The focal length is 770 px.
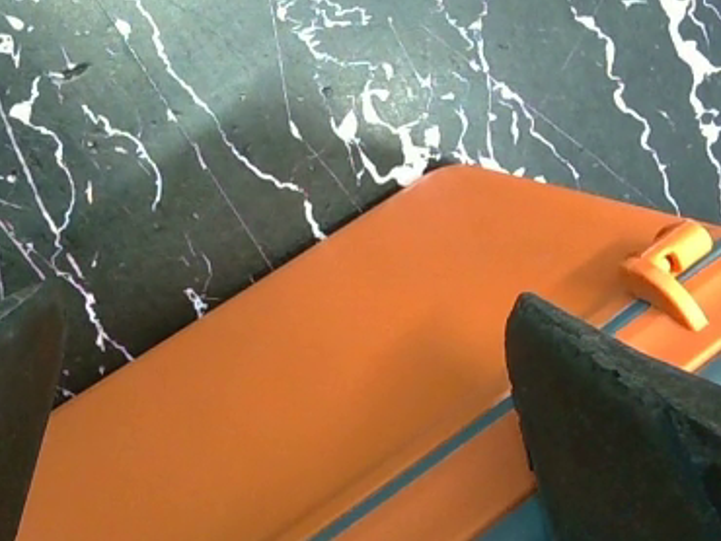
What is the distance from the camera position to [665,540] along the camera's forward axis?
3.63 inches

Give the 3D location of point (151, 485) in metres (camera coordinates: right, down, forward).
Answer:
(-0.050, 0.051, 0.183)

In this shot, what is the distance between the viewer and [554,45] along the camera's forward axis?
290 millimetres

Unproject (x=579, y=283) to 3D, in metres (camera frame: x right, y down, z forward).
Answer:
(0.049, 0.003, 0.178)

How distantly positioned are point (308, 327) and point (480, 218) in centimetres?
5.9

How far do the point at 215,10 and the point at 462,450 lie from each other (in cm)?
15.6

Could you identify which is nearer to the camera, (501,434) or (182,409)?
(501,434)

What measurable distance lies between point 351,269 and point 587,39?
0.141 m

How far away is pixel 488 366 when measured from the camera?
169 millimetres

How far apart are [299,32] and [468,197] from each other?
0.254 ft

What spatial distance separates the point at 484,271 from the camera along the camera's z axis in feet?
0.657

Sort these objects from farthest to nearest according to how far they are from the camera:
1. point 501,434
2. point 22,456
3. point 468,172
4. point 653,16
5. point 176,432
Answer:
1. point 653,16
2. point 468,172
3. point 176,432
4. point 501,434
5. point 22,456

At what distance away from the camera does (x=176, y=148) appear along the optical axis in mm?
240

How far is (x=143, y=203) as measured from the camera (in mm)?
241

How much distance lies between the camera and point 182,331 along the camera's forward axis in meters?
0.248

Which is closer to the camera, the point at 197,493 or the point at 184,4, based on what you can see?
the point at 197,493

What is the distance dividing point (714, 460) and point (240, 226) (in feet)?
0.637

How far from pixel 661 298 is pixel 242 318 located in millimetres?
125

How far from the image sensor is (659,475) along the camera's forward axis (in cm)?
9.3

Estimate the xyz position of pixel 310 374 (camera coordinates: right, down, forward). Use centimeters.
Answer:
(-1.3, 2.6, 19.5)

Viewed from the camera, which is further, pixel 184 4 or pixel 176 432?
pixel 184 4

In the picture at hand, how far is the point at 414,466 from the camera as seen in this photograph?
0.154m

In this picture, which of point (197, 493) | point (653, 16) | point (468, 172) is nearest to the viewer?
point (197, 493)
